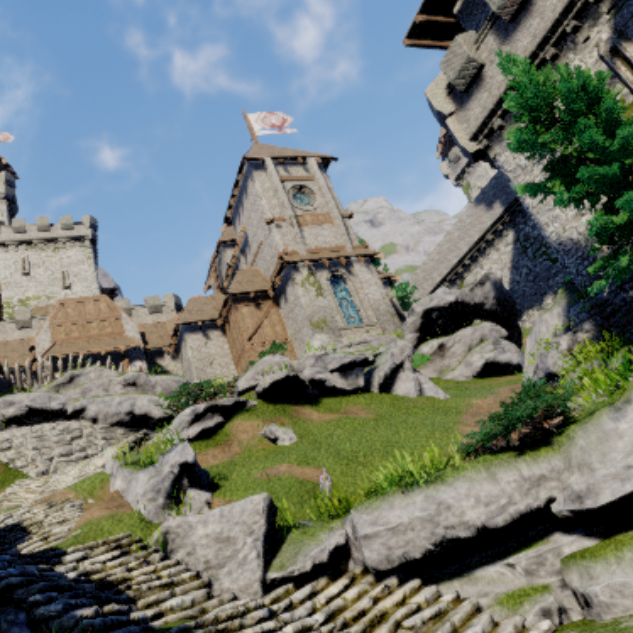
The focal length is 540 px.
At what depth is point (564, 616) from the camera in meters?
8.39

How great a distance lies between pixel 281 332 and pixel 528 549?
26.2 meters

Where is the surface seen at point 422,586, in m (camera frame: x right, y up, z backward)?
(1.75, -4.60, -9.43)

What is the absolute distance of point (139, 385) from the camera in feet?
80.2

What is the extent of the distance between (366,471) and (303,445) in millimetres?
2235

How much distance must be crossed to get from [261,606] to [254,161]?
1316 inches

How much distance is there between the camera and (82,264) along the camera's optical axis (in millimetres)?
58225

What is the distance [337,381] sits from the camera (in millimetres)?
21172

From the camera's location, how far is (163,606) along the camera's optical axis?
865cm

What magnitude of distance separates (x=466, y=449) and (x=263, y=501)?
3865mm

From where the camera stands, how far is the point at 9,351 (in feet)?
113

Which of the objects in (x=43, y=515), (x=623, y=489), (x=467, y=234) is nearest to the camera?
(x=623, y=489)

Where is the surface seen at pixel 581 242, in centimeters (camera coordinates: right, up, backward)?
(908, 255, -2009)

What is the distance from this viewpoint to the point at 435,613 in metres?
8.46

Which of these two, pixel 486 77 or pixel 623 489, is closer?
pixel 623 489

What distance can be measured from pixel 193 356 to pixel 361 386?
1662 cm

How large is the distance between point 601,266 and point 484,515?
9.98 metres

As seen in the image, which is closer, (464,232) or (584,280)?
(584,280)

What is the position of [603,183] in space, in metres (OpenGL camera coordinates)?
(6.92, 3.24, -14.20)

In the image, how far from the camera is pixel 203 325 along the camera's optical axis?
3636cm

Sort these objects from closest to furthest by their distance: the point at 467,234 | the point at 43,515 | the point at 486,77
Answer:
1. the point at 43,515
2. the point at 486,77
3. the point at 467,234

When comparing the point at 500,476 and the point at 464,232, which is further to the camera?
the point at 464,232

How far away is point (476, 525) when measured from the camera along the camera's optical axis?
906 centimetres
